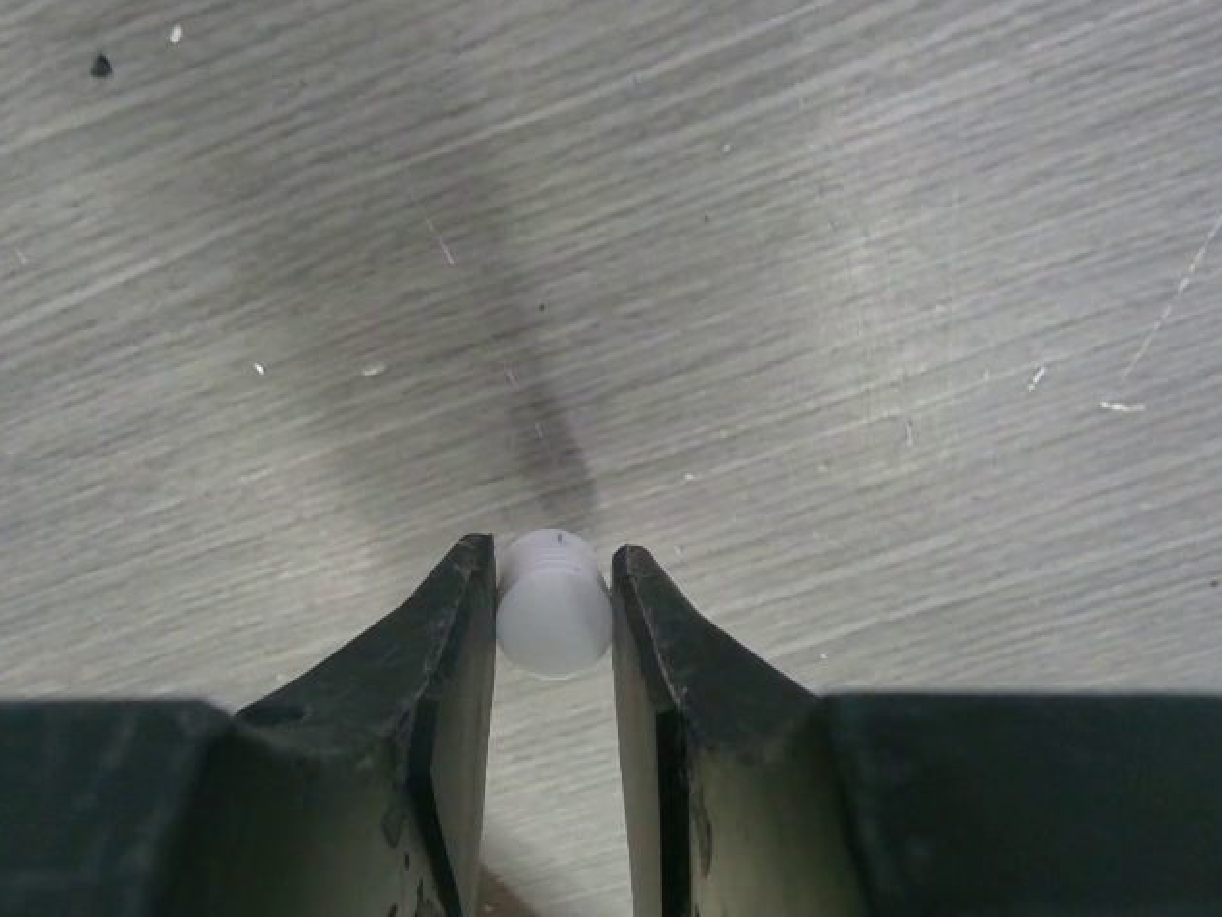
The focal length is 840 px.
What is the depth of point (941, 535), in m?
0.170
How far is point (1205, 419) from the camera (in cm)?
16.1
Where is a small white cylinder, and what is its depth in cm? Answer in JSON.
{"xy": [555, 618], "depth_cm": 14.1}
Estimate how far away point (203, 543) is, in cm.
17.2
